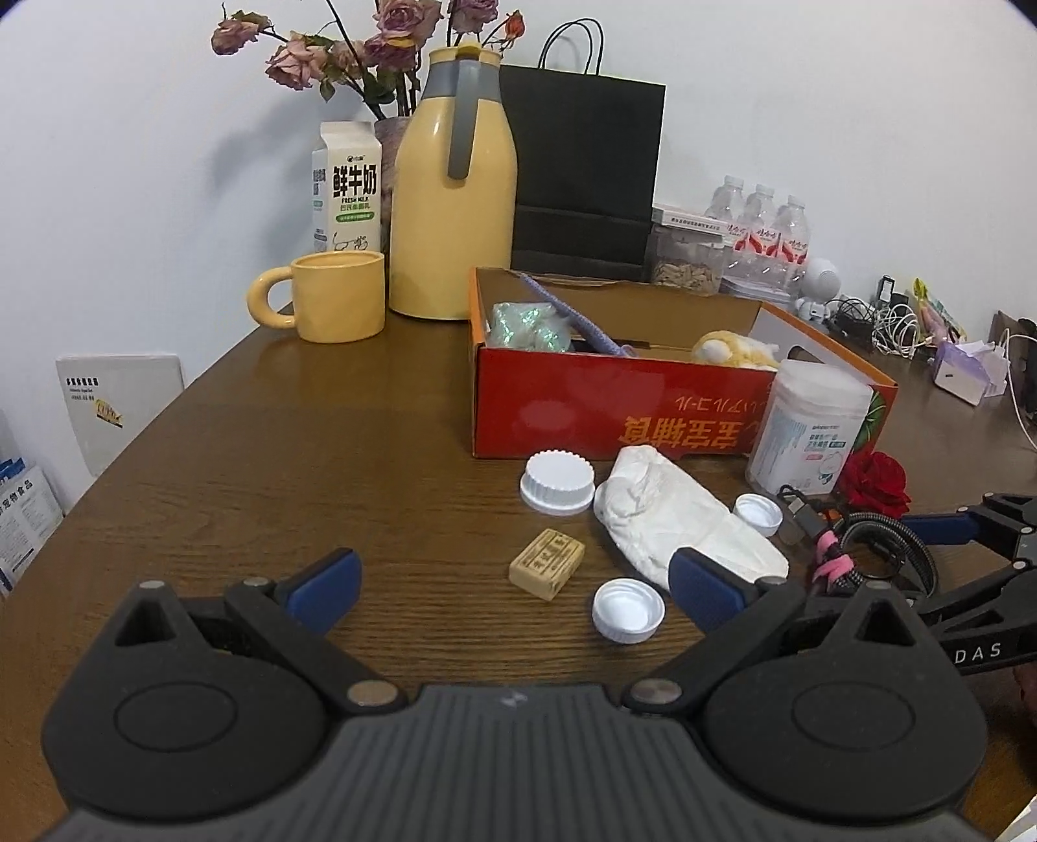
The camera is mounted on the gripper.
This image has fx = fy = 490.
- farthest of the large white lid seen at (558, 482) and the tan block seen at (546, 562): The large white lid.
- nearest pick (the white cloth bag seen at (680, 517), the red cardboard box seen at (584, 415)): The white cloth bag.
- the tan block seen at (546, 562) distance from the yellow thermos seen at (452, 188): 38.9 centimetres.
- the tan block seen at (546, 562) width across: 2.4 centimetres.
